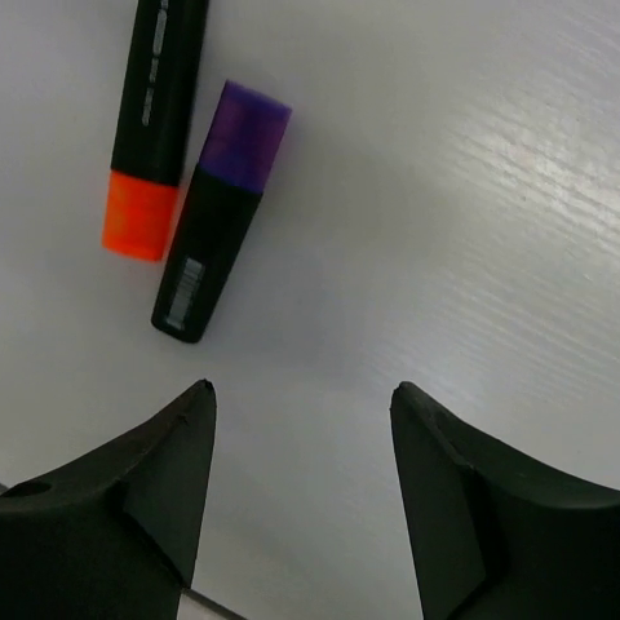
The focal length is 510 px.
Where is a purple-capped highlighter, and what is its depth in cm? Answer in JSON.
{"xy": [224, 194], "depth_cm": 18.9}
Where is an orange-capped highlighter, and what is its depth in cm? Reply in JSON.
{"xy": [169, 26], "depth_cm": 17.5}
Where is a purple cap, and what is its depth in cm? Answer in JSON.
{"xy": [249, 122], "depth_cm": 18.0}
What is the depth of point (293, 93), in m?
0.186
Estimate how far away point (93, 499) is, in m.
0.067
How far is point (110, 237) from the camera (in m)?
0.205
